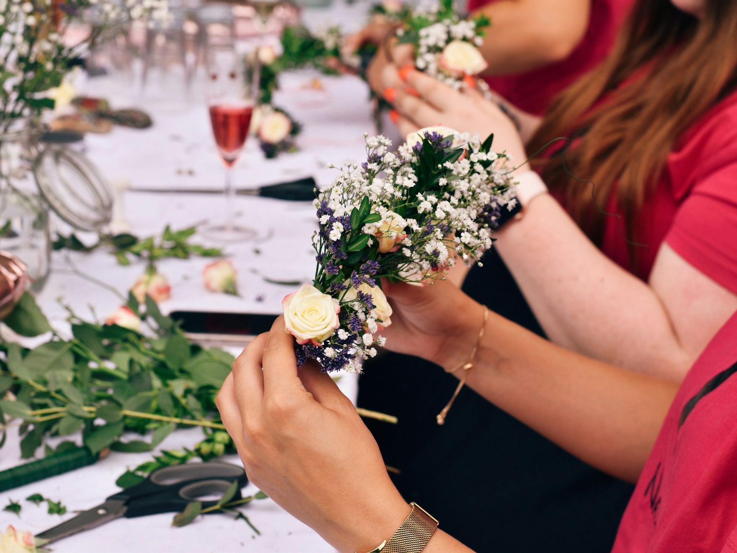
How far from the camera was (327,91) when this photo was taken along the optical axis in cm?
266

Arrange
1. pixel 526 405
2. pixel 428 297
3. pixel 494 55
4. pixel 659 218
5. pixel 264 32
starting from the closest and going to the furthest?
pixel 428 297
pixel 526 405
pixel 659 218
pixel 494 55
pixel 264 32

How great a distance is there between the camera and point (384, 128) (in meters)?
2.13

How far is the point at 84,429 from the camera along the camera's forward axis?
881mm

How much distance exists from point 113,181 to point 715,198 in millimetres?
1142

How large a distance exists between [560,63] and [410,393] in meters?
1.23

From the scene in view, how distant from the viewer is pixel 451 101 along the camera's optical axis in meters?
1.36

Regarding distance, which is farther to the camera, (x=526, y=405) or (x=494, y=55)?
(x=494, y=55)

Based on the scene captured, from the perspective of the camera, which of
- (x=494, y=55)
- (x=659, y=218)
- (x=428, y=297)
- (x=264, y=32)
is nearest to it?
(x=428, y=297)

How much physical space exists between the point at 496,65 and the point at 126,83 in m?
1.22

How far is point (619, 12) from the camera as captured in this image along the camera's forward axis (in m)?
2.08

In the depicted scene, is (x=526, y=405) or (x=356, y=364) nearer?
(x=356, y=364)

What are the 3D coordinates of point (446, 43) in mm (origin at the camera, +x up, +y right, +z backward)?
(476, 158, -1487)

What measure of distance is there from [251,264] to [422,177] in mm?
790

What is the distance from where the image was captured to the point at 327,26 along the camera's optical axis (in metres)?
3.08

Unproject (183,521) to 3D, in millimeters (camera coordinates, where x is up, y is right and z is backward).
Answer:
(-263, -199, -778)

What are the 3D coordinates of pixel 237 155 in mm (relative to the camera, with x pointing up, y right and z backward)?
(262, -284, -1572)

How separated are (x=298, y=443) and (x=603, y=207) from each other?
3.08ft

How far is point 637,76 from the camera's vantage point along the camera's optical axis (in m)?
1.60

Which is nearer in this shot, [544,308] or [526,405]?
[526,405]

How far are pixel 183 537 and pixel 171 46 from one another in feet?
6.23

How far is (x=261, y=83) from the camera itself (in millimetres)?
2244

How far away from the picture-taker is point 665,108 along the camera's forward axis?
1.38 metres
